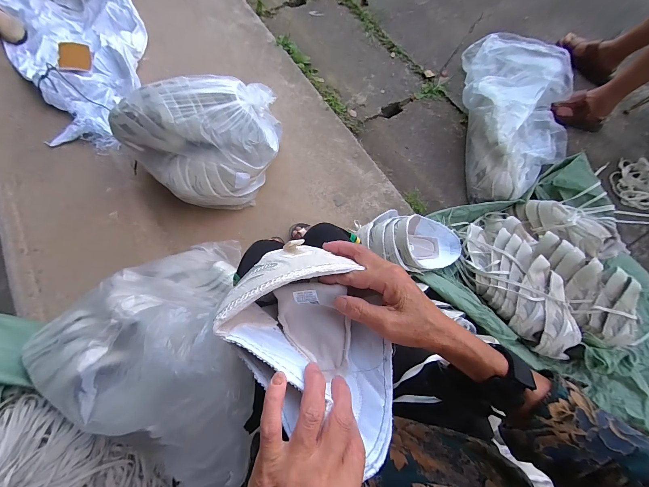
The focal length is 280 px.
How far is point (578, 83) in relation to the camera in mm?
1043

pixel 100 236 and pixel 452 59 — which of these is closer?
pixel 100 236

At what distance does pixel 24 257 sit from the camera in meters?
0.832

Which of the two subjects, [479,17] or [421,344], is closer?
[421,344]

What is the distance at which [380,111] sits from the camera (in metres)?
1.045

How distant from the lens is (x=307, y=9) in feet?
4.156

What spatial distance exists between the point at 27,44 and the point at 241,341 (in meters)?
1.718

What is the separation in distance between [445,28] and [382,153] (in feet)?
2.269

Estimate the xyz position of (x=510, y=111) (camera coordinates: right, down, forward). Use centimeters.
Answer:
(53.6, -38.0, 81.2)

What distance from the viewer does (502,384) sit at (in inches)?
9.97

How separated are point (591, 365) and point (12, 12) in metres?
2.301

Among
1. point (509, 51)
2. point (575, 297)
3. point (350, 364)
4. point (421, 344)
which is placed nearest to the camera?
point (421, 344)

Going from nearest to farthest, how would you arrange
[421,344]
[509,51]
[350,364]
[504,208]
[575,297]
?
[421,344] → [350,364] → [575,297] → [504,208] → [509,51]

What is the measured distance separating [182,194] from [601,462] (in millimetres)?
883

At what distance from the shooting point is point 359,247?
0.991 feet

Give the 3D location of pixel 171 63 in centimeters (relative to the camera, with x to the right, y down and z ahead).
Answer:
(-61.7, -72.3, 113.6)

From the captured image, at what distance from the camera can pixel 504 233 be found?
69.5cm

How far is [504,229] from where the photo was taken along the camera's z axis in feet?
2.306

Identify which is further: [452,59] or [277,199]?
[452,59]

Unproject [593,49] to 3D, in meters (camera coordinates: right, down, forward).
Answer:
(0.934, -0.674, 0.981)

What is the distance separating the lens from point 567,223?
67.8 cm

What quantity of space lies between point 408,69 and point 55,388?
1388 mm

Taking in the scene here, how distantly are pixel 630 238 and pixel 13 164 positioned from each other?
1.818 meters
